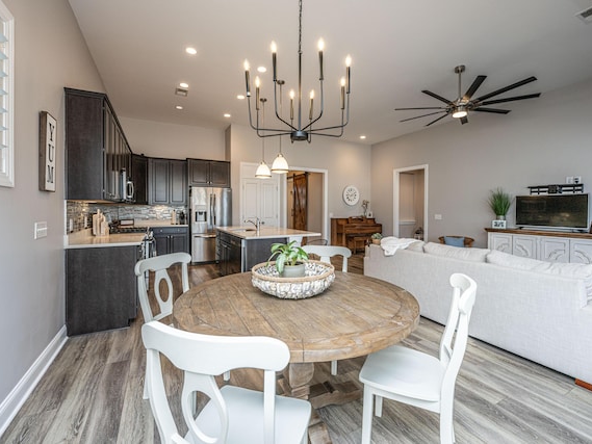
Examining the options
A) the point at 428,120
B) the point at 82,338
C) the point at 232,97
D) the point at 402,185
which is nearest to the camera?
the point at 82,338

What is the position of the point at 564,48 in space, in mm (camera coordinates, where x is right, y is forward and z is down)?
(3191, 3385, -2065)

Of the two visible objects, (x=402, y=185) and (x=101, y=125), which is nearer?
(x=101, y=125)

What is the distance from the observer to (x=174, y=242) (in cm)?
595

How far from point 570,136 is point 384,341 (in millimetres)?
5390

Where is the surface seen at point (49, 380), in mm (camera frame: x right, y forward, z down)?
(-1757, 2037, 1127)

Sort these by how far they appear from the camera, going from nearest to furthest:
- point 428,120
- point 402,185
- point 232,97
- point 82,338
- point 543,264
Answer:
point 543,264 < point 82,338 < point 232,97 < point 428,120 < point 402,185

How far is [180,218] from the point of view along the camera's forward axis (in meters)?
6.38

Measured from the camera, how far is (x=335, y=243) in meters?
7.50

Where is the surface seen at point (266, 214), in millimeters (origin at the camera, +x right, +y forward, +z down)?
(-684, 6712, -171)

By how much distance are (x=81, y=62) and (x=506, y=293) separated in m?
4.87

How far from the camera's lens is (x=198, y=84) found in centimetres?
441

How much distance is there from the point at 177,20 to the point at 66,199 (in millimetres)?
2097

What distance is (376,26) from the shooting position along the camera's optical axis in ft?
9.84

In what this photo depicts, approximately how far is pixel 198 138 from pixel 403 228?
5756mm

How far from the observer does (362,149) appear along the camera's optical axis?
316 inches

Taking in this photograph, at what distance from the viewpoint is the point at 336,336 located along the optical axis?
107 cm

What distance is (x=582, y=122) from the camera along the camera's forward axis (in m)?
4.25

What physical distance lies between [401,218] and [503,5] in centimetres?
552

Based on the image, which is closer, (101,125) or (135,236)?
(101,125)

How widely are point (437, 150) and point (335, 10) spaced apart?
4.62m

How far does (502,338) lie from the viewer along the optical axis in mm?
2451

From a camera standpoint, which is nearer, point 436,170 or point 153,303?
point 153,303
